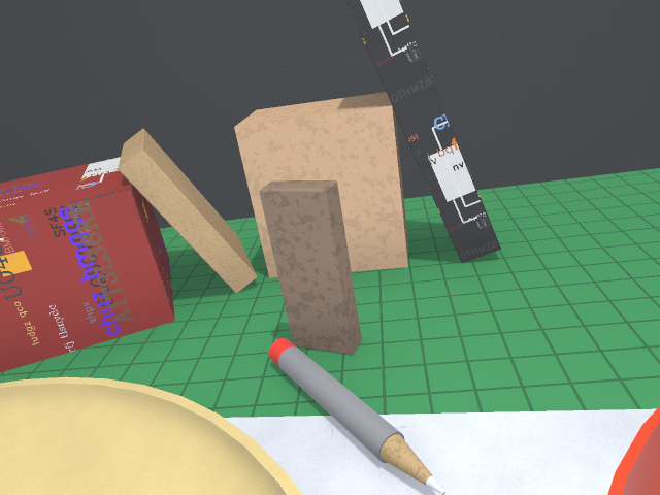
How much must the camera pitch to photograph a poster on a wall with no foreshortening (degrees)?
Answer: 25
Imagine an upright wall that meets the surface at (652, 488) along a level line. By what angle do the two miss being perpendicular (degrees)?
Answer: 81
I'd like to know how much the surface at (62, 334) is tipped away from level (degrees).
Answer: 90
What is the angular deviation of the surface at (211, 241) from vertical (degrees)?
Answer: 0
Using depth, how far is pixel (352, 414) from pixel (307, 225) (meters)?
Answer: 0.071
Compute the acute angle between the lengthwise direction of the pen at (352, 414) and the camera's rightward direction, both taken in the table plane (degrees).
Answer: 55
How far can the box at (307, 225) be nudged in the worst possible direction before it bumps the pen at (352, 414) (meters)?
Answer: 0.006
